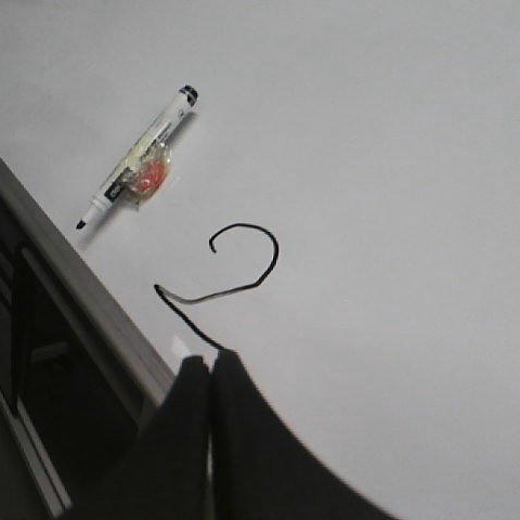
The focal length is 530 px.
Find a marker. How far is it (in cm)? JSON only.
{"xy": [183, 102], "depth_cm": 39.5}
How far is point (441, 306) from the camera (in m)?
0.26
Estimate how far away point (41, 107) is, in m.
0.53
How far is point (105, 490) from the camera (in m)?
0.07
